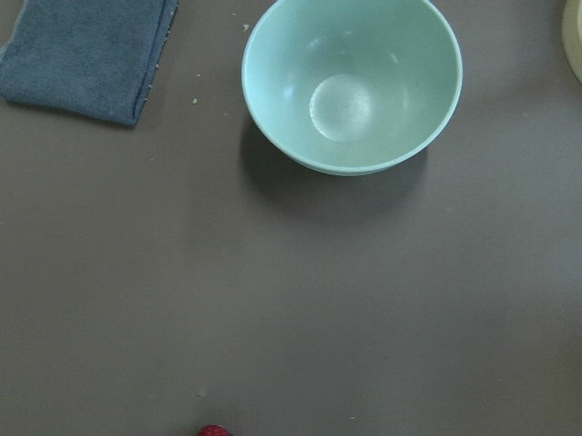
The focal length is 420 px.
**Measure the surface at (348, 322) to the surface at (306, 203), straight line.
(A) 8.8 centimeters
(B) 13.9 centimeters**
(A)

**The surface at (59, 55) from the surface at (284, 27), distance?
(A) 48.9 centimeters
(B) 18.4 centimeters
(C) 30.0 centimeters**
(B)

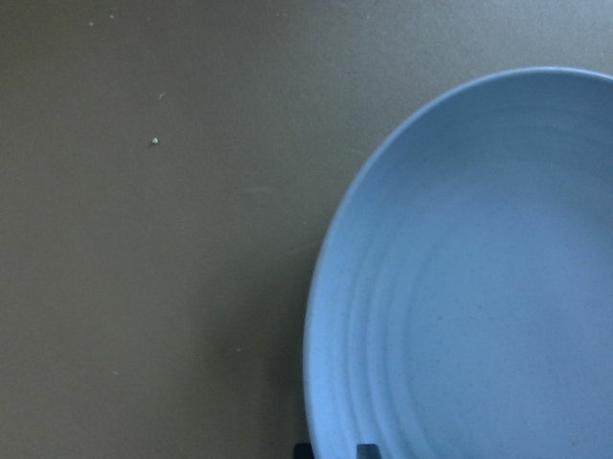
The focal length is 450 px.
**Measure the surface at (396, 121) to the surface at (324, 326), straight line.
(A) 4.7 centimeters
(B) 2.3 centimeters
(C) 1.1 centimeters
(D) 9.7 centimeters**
(D)

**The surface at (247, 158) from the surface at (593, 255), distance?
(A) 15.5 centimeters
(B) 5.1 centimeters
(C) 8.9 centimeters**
(A)

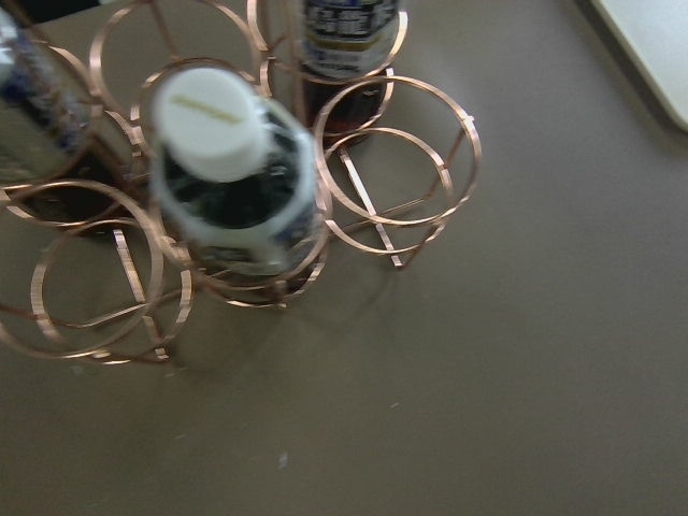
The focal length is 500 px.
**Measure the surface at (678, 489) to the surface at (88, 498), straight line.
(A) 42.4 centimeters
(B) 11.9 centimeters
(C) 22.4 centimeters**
(A)

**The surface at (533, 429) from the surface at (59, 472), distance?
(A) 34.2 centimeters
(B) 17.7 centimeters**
(A)

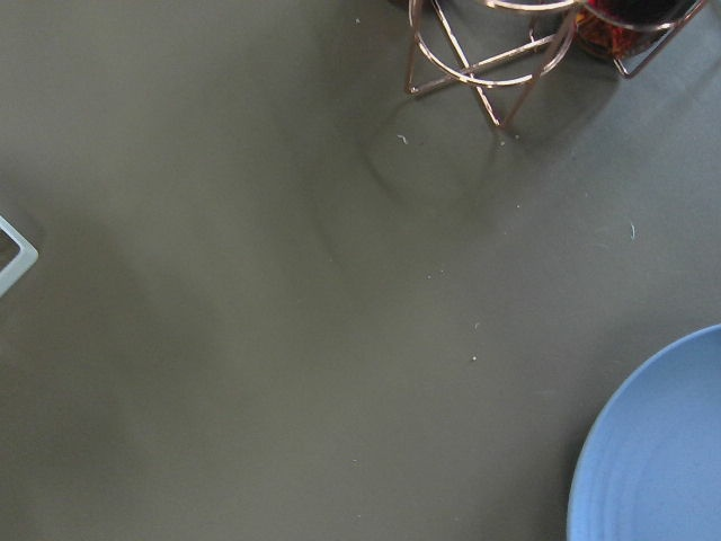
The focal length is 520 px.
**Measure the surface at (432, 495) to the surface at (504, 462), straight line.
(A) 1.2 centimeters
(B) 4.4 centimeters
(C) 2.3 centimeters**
(B)

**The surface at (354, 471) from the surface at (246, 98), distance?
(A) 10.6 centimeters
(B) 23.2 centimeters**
(B)

